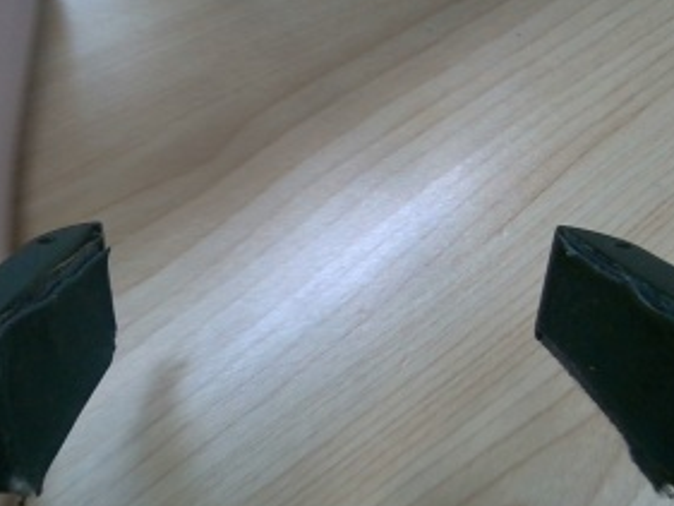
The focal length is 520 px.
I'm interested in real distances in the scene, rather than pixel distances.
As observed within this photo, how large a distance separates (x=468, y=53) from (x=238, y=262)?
0.371ft

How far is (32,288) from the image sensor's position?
71 millimetres

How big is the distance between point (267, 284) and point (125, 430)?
0.051m

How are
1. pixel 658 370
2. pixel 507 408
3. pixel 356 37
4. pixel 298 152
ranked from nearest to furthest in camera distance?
1. pixel 658 370
2. pixel 507 408
3. pixel 298 152
4. pixel 356 37

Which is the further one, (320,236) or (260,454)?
(320,236)

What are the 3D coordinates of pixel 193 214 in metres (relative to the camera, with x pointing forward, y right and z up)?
(0.146, -0.041, 0.011)

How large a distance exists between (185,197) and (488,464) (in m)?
0.107

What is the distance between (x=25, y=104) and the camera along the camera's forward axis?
0.511 ft

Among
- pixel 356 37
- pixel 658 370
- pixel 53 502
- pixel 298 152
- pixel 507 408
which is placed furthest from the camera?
pixel 356 37

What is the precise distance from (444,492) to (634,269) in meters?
0.070

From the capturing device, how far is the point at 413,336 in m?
0.140

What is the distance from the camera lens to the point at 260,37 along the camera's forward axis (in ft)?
0.593

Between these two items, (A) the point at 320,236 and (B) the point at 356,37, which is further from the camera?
(B) the point at 356,37

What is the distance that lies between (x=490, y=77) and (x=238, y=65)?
8.6 cm

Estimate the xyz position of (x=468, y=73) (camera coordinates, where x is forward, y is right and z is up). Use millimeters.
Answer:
(184, 45, 62)

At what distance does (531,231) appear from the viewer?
0.159 m

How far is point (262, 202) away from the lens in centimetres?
15.1

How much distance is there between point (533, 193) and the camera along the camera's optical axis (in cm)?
16.5

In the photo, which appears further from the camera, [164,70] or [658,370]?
[164,70]

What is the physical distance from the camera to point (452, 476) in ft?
0.410

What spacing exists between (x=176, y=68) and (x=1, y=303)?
0.125 meters

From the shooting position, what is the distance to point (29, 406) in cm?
6.9

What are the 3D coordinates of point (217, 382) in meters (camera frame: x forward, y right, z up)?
(0.127, -0.030, -0.032)
